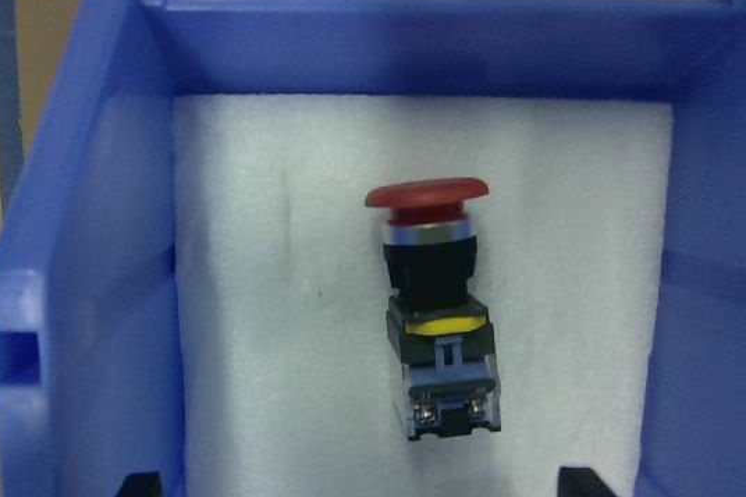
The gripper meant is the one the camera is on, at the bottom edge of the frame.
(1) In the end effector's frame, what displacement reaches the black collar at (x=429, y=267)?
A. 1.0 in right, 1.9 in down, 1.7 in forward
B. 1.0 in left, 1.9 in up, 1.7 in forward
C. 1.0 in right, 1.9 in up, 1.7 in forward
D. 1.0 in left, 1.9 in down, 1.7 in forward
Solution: C
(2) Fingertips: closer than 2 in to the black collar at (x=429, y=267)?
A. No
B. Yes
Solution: A
